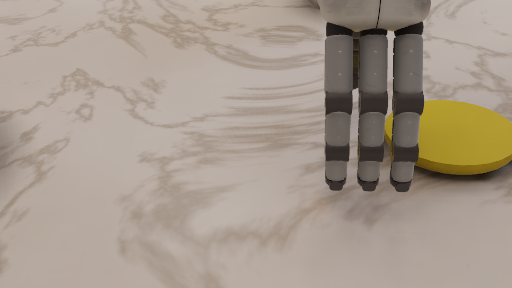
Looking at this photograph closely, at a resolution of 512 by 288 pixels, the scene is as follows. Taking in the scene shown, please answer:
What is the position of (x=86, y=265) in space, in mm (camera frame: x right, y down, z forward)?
(-117, 84, 321)

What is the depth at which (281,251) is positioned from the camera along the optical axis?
322mm

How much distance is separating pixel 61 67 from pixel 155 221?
1.081 feet

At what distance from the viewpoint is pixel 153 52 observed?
0.611 metres

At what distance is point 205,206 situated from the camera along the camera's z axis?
1.192ft

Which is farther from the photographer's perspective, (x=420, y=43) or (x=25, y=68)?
(x=25, y=68)

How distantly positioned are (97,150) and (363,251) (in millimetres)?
259

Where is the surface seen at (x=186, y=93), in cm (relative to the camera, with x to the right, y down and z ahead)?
(-7.7, -5.6, 51.5)

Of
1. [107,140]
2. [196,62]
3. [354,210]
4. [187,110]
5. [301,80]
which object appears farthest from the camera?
[196,62]

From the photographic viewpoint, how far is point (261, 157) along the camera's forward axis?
411mm

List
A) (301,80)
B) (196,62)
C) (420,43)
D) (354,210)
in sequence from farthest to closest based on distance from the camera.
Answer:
(196,62), (301,80), (354,210), (420,43)

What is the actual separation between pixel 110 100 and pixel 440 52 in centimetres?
39.3

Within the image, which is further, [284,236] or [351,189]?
[351,189]

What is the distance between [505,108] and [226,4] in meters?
0.458

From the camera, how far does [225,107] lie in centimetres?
48.6

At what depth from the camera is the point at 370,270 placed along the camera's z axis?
11.99 inches

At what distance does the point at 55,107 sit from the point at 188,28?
24.4cm

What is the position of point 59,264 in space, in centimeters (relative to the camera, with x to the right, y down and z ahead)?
(-13.6, 8.4, 32.3)

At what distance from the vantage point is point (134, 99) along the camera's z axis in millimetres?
510

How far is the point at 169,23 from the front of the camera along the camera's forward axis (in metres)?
0.696

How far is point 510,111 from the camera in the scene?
1.478ft

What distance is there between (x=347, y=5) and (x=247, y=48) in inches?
12.59
